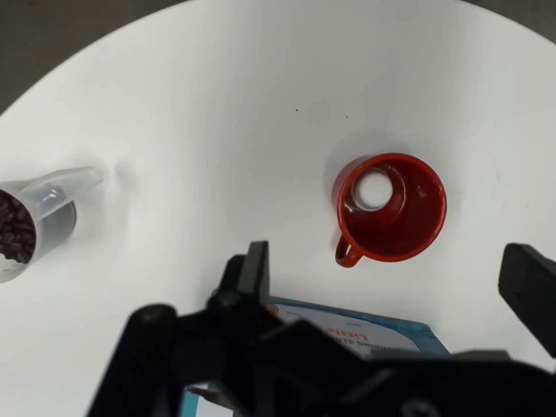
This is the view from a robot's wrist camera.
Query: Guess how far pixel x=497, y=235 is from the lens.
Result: Somewhere near 42.6 cm.
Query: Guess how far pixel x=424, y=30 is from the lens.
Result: Somewhere near 39.5 cm.
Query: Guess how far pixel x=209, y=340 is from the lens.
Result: Somewhere near 11.4 cm.
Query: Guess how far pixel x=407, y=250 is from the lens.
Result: Somewhere near 34.2 cm.
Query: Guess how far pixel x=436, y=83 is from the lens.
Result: Somewhere near 40.3 cm.
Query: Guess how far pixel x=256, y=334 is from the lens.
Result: Somewhere near 10.2 cm.
